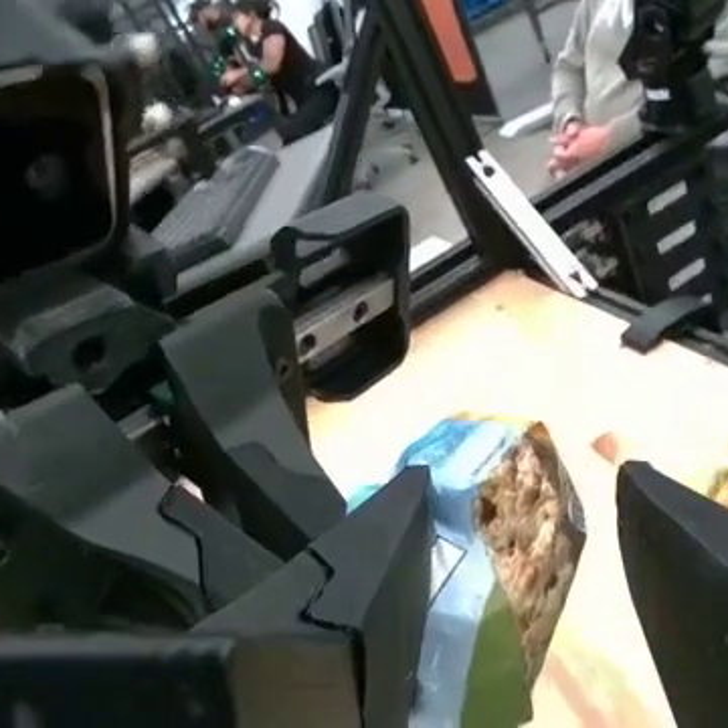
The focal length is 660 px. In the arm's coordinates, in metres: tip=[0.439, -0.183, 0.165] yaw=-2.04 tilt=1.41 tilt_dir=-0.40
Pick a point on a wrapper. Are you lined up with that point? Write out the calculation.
Wrapper: pixel (508, 512)
Going straight down, the gripper lands at: (525, 498)
Gap right in the image ≈ -0.003 m
Gap up in the image ≈ -0.001 m
Image right, in the arm's axes = (cos(yaw), sin(yaw)) = (cos(-2.04), sin(-2.04)) = (-0.452, -0.892)
Image up, in the arm's axes = (-sin(yaw), cos(yaw)) = (0.892, -0.452)
Move = gap right × image right + gap up × image up = -0.003 × (-0.452, -0.892) + (-0.001) × (0.892, -0.452) = (0.000, 0.003) m
Target = tip + move = (0.439, -0.183) + (0.000, 0.003) = (0.439, -0.180) m
Length of the move = √(0.000² + 0.003²) = 0.003 m
Lined up (within 0.02 m)? 0.003 < 0.02, so yes
